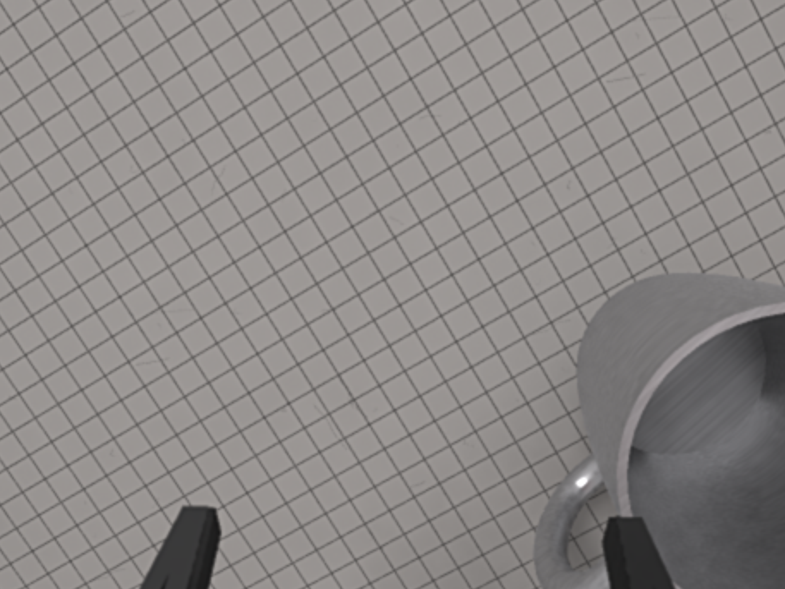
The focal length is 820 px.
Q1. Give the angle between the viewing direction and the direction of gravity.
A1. 9°.

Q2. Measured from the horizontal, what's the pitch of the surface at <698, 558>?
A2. 89°.

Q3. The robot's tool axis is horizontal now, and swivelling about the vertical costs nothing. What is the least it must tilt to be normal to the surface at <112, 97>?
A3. 90°.

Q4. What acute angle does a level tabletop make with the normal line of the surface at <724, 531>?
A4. 3°.

